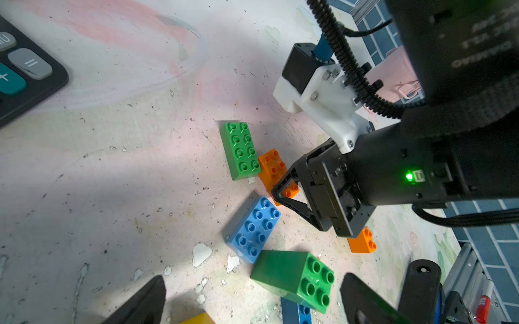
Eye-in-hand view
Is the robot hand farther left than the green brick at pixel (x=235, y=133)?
no

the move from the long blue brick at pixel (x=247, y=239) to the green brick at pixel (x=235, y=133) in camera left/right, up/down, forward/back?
1.6 cm to the left, 10.8 cm up and 3.2 cm forward

